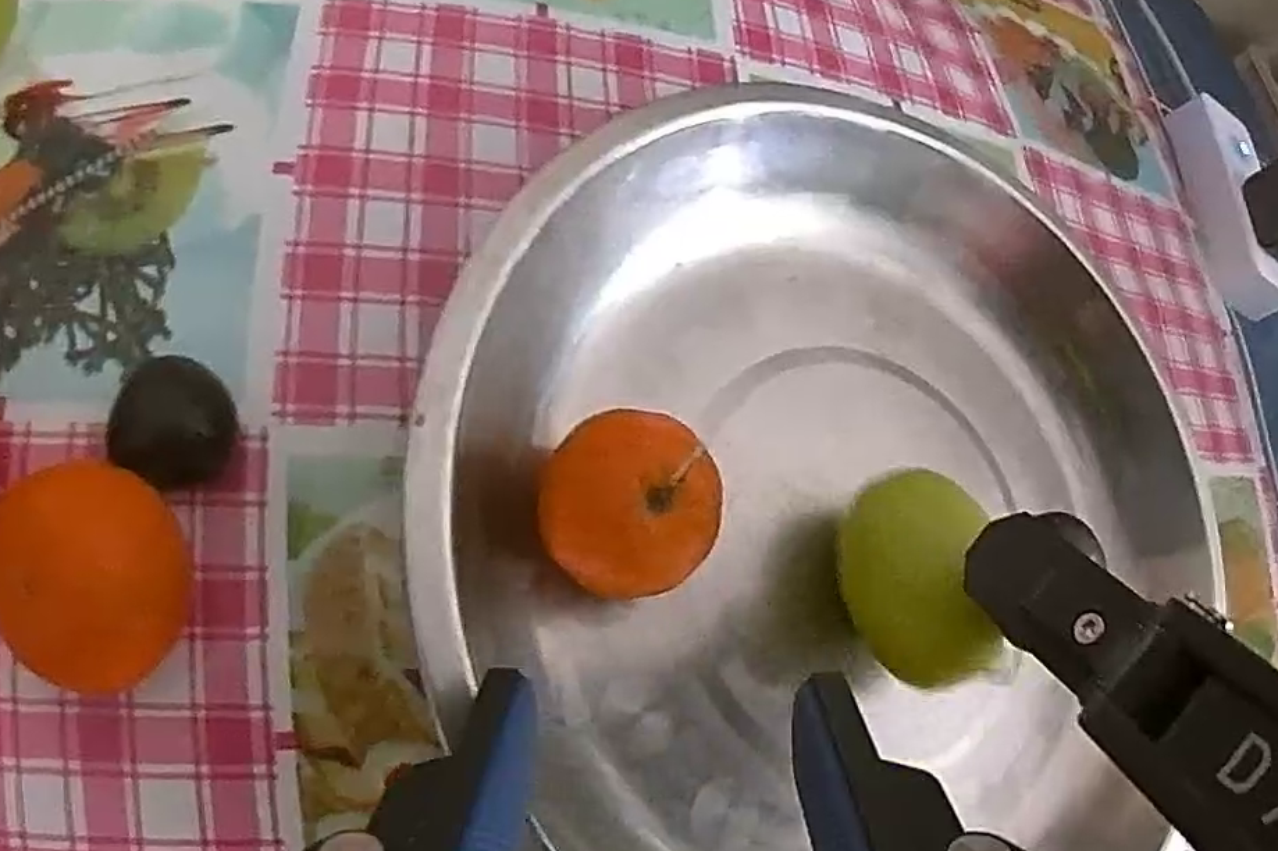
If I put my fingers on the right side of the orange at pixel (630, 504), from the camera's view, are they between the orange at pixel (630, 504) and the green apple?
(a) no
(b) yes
(b) yes
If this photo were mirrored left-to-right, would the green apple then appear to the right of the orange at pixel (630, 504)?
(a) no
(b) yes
(a) no
